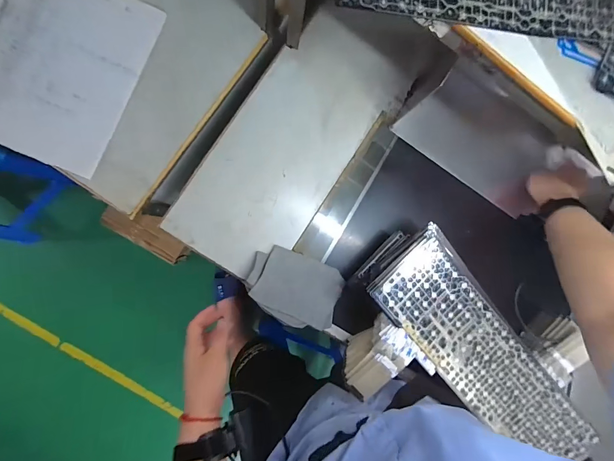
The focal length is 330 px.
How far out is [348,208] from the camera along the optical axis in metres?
0.588

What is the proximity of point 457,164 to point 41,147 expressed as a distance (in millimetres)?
702

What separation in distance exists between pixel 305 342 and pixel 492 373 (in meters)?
0.923

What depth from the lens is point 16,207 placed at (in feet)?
4.359

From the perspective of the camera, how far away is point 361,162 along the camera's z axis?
1.928ft

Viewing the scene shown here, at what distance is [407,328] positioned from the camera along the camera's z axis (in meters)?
0.474

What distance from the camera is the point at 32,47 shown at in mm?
496

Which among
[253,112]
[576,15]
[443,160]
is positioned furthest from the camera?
[443,160]

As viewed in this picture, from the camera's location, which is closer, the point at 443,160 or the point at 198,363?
the point at 198,363

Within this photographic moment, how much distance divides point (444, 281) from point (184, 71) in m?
0.534

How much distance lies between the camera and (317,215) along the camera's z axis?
57.5 centimetres

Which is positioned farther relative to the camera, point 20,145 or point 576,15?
point 20,145

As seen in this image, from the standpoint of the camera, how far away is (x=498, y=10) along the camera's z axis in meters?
0.342

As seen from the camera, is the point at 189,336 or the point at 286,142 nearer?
the point at 189,336

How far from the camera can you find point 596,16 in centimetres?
35.6

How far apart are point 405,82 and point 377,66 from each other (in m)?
0.060

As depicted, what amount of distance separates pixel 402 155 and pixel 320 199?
0.173m

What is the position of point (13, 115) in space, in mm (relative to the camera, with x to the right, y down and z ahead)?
(-436, -171, 485)

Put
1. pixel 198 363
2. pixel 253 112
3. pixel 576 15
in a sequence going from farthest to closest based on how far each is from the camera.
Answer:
pixel 253 112, pixel 198 363, pixel 576 15

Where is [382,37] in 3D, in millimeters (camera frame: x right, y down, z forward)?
(135, -345, 586)

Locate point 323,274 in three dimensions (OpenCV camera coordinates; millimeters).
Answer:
(28, 76, 567)

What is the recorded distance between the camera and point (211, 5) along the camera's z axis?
55.2cm

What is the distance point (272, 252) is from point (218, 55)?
0.352 metres
